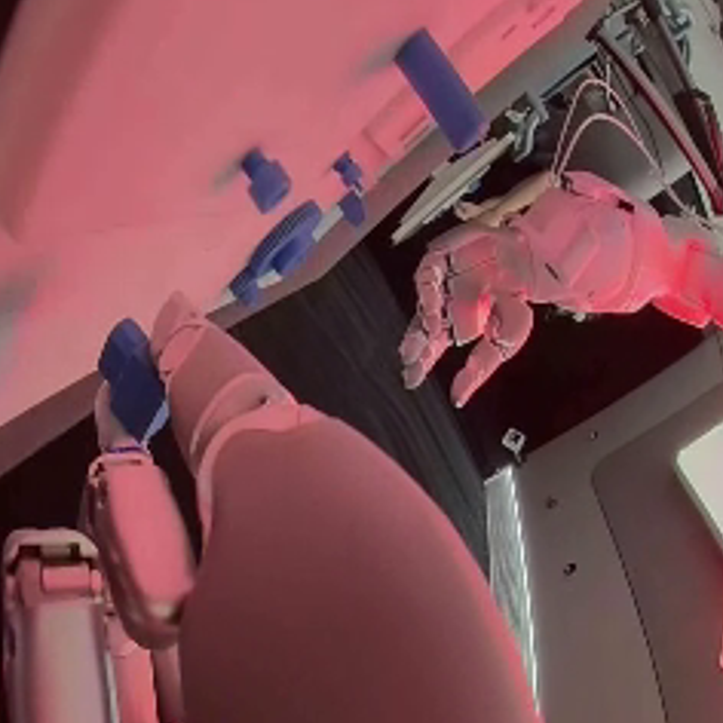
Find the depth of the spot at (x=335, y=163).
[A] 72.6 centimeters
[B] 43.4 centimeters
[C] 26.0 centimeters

C

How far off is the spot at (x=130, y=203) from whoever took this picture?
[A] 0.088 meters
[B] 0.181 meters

A

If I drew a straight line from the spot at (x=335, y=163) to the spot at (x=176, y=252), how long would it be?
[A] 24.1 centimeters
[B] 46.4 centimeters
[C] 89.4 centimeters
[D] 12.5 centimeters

D

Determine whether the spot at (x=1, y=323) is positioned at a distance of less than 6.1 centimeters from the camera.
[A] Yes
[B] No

B

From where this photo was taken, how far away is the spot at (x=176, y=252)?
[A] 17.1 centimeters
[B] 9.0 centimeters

A

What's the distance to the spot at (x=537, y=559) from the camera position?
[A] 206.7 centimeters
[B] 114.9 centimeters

A

